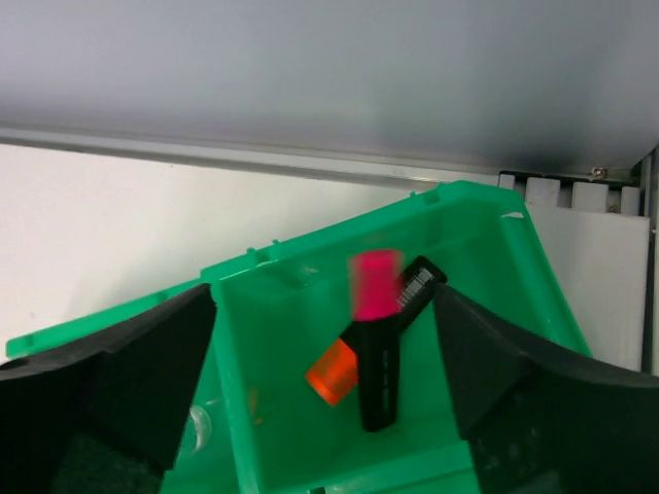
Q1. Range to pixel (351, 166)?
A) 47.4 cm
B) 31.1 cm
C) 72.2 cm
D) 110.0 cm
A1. B

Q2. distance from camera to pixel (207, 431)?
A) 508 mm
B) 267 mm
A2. B

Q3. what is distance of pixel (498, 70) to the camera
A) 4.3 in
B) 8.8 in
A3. B

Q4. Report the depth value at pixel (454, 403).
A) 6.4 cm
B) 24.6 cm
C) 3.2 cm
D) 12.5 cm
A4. D

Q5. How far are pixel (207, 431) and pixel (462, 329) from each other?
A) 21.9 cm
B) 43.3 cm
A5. A

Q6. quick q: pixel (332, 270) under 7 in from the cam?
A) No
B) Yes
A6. A

